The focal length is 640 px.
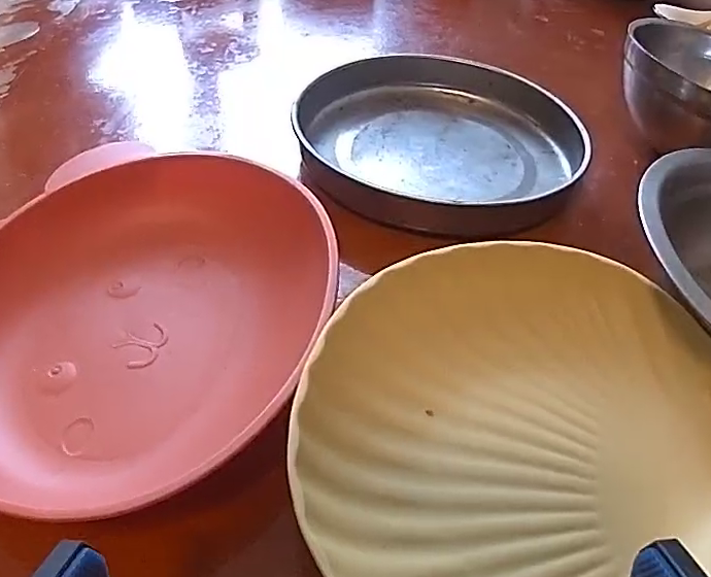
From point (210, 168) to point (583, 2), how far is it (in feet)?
1.46

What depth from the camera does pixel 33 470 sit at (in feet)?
0.52

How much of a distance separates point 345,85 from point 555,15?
26.1 cm

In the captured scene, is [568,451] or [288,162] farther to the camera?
[288,162]

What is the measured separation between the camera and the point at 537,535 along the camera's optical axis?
0.16 metres

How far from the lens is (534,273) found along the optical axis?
20.8cm

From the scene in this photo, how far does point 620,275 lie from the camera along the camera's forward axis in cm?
20.4

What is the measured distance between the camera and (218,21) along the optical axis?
16.74 inches

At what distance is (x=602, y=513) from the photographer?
0.540 feet

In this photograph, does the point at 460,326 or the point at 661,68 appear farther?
the point at 661,68

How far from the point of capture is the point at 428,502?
6.43 inches

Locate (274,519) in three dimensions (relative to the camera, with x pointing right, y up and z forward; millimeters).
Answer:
(-23, -63, 165)

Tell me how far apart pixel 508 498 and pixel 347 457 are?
1.88 inches

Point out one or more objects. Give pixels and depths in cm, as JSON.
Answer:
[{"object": "round steel pan", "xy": [441, 141], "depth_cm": 30.5}, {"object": "pink bear-face plate", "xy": [125, 345], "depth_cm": 20.3}, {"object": "yellow shell-shaped plate", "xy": [516, 469], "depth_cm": 17.5}]

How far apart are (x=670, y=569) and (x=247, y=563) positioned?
0.11 m

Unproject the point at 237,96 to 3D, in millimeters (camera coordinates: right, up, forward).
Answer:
(-66, 108, 338)

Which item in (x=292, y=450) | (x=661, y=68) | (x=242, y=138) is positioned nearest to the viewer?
(x=292, y=450)

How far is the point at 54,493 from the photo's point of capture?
14.9 cm
